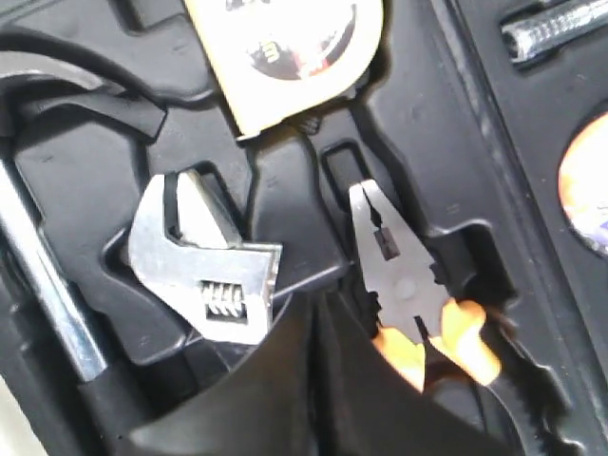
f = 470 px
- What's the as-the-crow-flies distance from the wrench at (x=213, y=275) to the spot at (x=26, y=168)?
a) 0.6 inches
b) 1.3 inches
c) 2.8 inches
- c
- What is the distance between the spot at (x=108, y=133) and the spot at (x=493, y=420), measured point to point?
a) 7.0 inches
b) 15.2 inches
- a
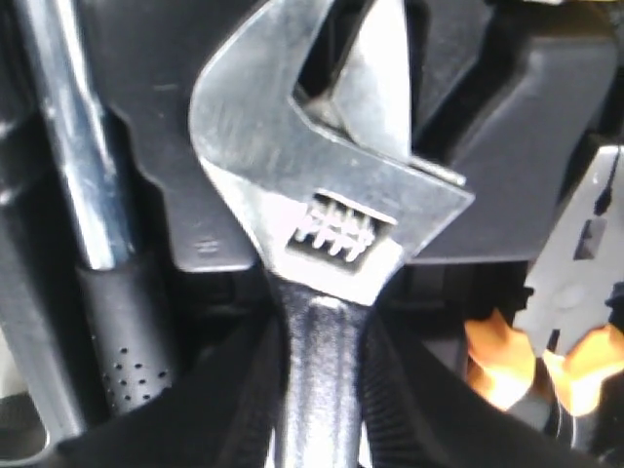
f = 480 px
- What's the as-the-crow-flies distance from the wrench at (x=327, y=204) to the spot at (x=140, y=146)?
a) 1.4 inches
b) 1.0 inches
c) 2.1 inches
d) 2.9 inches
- a
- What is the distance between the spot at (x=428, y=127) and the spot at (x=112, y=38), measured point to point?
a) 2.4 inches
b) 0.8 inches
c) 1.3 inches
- a
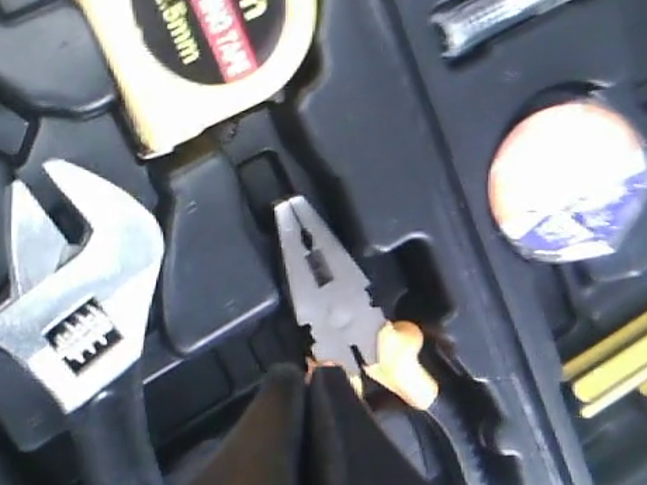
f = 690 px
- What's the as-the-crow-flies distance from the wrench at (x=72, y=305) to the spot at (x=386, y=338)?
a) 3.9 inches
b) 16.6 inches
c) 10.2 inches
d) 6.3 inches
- a
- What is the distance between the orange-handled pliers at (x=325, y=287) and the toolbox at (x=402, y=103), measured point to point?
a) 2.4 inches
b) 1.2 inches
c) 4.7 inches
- a
